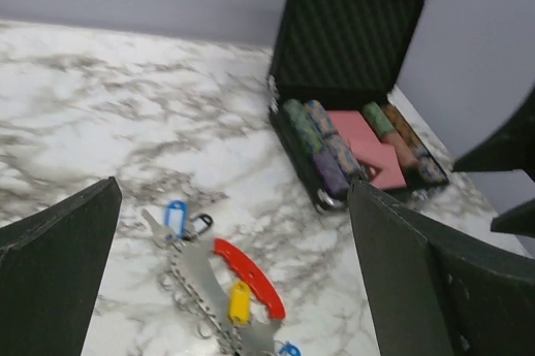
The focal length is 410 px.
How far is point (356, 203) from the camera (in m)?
0.14
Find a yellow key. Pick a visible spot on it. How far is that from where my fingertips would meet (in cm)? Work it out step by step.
Where the fingertips would meet: pixel (233, 190), depth ~ 14.9 cm
Yellow key: pixel (240, 296), depth ~ 44.2 cm
Ahead = object depth - fingertip depth = 44.2 - 14.9 = 29.3 cm
Right of the fingertips ~ -0.5 cm
Down from the fingertips ~ 15.4 cm
Straight-line distance = sqrt(ahead**2 + right**2 + down**2) = sqrt(29.3**2 + (-0.5)**2 + 15.4**2) = 33.1 cm
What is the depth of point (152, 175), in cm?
50.9
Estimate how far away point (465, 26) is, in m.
0.86
